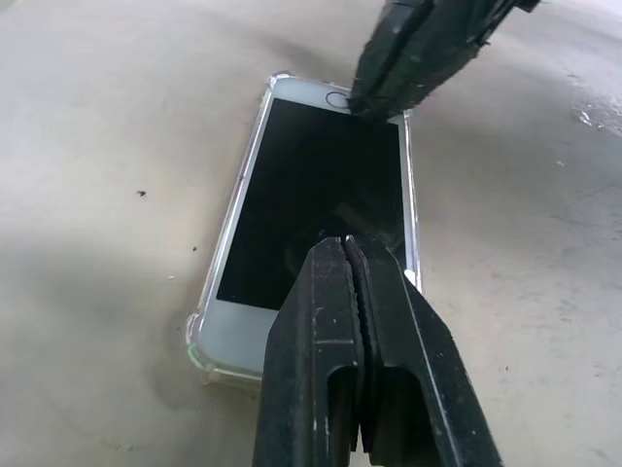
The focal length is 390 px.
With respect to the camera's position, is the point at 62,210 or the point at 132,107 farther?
the point at 132,107

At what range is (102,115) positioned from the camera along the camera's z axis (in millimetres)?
131

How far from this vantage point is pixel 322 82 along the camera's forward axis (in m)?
0.153

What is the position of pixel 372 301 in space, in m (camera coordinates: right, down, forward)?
(0.011, 0.011, 0.066)

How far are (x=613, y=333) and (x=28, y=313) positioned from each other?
0.533 ft

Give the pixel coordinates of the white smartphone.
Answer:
[321,195]

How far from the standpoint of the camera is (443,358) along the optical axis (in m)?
0.058

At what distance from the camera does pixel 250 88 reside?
15.1cm

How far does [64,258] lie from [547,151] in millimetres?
184

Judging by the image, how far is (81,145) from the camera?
122 millimetres

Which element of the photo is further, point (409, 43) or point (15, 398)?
point (409, 43)

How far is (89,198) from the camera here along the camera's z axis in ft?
0.367

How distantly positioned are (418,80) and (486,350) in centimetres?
8.5

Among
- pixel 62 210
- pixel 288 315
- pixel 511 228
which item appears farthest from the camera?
pixel 511 228

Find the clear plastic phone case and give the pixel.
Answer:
(198, 343)

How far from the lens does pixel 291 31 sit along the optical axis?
18.0 centimetres

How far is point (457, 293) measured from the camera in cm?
11.4

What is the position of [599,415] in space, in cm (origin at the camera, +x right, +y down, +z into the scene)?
(7.6, 4.8, 9.9)
